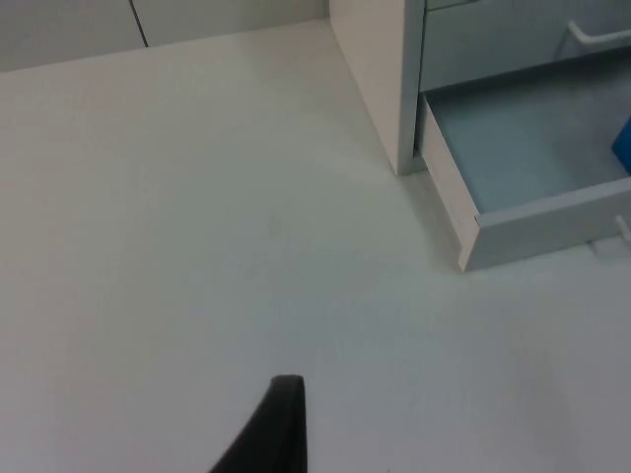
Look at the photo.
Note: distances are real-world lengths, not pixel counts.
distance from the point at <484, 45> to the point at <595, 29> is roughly 97mm
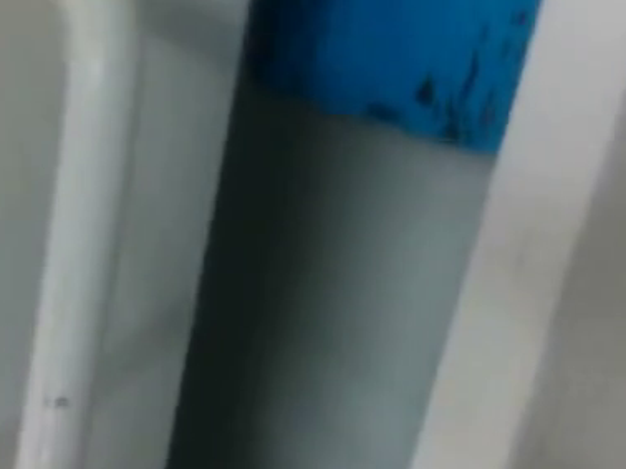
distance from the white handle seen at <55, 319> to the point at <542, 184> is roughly 48mm
